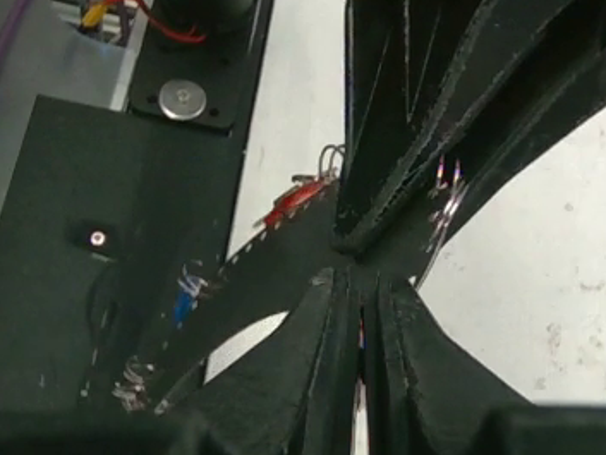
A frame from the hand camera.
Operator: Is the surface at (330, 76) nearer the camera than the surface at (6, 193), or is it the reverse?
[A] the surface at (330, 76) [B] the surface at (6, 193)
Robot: [B] the surface at (6, 193)
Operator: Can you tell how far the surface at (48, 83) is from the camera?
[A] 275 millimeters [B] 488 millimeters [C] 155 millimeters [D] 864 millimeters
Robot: [B] 488 millimeters
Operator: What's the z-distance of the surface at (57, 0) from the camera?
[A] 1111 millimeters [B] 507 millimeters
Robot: [B] 507 millimeters
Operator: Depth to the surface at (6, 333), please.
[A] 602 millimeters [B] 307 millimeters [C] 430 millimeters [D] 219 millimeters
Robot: [C] 430 millimeters
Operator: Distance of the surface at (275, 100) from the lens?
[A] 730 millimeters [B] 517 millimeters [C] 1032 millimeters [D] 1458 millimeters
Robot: [B] 517 millimeters
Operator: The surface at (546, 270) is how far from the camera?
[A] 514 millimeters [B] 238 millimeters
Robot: [A] 514 millimeters
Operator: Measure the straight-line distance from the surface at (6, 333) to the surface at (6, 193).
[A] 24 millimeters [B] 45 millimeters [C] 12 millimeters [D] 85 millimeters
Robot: [D] 85 millimeters
